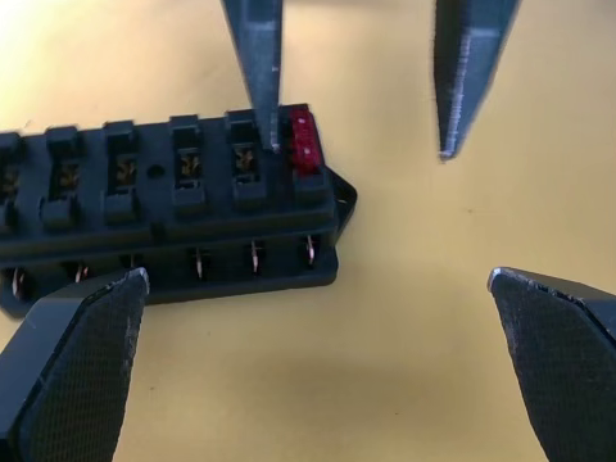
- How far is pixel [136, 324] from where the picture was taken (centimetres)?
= 9.6
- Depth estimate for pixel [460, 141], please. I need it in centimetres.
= 12.8
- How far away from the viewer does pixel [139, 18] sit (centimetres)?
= 20.2
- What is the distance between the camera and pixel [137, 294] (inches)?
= 3.8
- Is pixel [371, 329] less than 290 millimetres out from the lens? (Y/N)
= Y
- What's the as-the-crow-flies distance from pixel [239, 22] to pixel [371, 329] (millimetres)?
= 87
